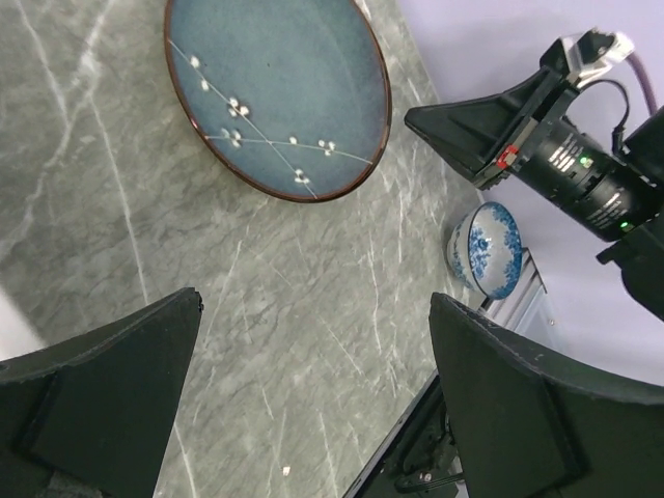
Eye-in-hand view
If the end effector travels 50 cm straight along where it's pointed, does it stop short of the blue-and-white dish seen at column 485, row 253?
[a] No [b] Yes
a
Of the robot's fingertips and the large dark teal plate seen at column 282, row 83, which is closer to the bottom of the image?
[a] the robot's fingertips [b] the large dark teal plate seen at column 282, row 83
a
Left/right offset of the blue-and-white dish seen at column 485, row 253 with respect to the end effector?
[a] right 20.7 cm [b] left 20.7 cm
a
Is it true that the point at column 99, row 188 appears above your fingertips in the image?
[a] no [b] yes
b
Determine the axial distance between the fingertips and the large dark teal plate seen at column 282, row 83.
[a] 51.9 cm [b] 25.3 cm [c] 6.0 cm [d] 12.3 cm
b
